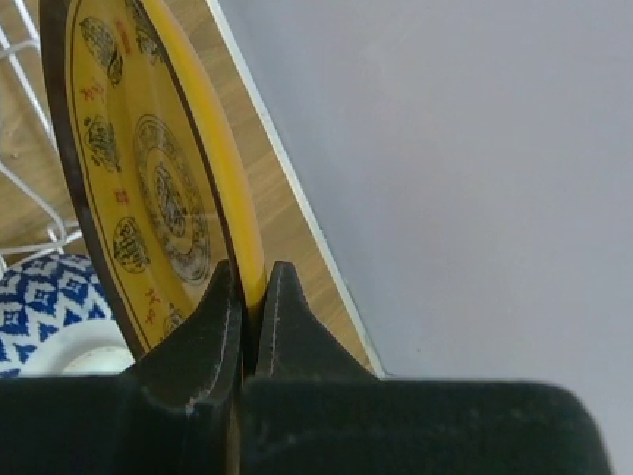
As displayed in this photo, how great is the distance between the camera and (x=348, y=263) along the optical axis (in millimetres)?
493

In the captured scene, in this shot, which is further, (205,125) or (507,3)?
(507,3)

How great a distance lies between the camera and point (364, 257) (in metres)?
0.47

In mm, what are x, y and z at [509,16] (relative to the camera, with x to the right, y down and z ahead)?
(95, -109, 281)

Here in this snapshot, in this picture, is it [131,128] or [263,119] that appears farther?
[263,119]

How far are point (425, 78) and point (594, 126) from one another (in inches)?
3.75

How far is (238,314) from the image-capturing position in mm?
107

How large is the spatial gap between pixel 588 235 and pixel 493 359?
15.3 centimetres

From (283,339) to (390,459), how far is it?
63 millimetres

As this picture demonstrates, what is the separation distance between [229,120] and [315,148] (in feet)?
0.26

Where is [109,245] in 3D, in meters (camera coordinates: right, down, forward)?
(-0.078, 0.003, 0.212)

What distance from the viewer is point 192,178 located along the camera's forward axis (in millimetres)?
166

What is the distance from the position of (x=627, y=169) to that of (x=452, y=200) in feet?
0.36

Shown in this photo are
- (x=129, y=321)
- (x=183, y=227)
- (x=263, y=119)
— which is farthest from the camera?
(x=263, y=119)

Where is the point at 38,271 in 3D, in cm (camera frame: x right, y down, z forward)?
(-13.5, 1.7, 27.4)

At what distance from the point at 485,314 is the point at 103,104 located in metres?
0.32

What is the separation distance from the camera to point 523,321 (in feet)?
1.31

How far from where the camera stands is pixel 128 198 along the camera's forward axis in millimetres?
203

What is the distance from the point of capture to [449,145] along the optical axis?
0.35 m

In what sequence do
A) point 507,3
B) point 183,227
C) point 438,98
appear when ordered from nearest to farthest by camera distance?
point 183,227 < point 507,3 < point 438,98

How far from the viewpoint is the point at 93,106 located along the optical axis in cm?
19.1

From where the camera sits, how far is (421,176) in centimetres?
38.3
